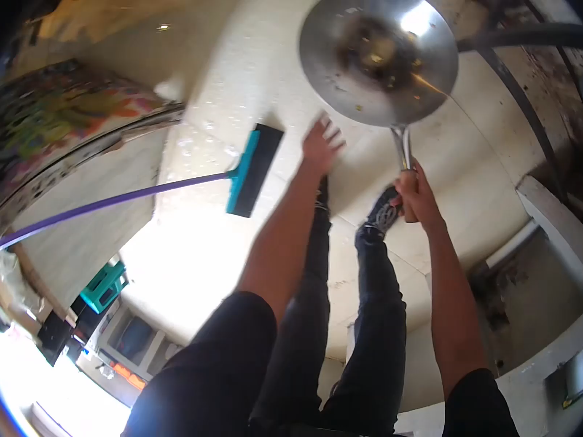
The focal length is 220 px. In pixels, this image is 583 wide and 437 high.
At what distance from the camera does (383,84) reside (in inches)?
17.71

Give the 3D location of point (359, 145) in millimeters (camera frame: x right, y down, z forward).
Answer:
(218, -237, 676)

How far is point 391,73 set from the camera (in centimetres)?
43.2

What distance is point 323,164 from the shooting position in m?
0.426

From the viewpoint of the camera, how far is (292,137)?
701 mm

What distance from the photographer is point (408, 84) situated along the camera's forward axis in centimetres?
42.9

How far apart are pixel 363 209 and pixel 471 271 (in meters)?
0.657

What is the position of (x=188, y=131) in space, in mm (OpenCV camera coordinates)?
(-402, -336, 760)

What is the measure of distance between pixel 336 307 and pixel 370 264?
607 mm

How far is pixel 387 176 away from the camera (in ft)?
2.297

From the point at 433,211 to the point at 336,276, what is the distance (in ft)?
2.291

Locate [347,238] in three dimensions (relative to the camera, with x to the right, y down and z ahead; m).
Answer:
(0.221, 0.080, 0.867)

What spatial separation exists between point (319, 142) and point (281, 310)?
331 mm

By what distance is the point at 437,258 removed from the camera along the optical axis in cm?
34.5

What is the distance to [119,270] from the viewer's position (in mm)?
1505

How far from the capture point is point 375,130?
63.5 centimetres
